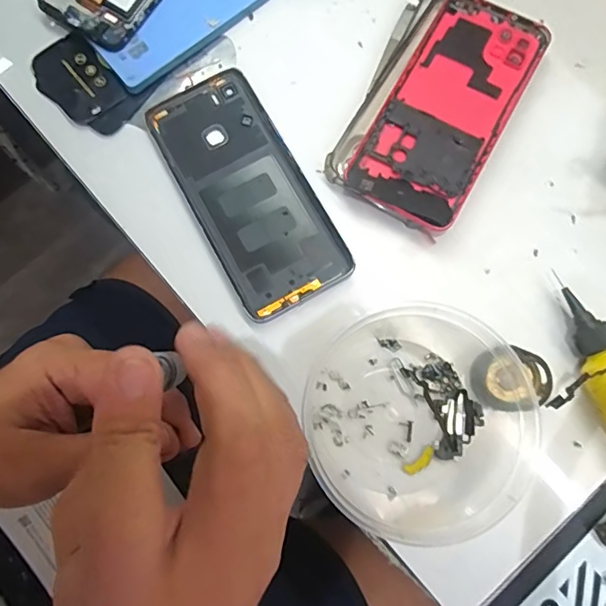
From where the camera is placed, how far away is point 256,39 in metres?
0.358

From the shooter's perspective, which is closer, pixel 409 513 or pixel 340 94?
pixel 409 513

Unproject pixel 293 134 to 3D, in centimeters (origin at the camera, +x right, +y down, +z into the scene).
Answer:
(-0.7, -11.4, 34.3)

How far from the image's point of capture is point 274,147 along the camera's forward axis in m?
0.343

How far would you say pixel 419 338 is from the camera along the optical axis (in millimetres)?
326

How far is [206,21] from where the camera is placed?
34.8cm

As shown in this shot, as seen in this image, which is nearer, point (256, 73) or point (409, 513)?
point (409, 513)

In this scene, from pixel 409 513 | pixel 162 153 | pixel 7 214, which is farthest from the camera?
pixel 7 214

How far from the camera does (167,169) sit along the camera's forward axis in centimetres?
33.9

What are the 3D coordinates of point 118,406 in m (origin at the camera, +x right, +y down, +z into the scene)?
(-0.053, 0.030, 0.143)

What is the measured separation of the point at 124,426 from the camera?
14.2cm

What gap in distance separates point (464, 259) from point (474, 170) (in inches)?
2.23

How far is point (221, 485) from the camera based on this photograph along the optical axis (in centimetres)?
15.3

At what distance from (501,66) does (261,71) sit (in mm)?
162

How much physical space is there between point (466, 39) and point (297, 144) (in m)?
0.138

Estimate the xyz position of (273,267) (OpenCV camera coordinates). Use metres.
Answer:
(-0.019, -0.023, 0.330)

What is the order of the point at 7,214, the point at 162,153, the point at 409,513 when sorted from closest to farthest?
the point at 409,513 < the point at 162,153 < the point at 7,214

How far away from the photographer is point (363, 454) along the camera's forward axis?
31.4 centimetres

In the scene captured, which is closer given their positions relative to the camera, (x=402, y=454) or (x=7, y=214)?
(x=402, y=454)

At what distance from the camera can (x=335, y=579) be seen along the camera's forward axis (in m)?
0.506

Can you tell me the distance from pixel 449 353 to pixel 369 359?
50 millimetres

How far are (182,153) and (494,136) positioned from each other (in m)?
0.206

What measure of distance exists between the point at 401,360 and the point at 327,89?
0.190 meters
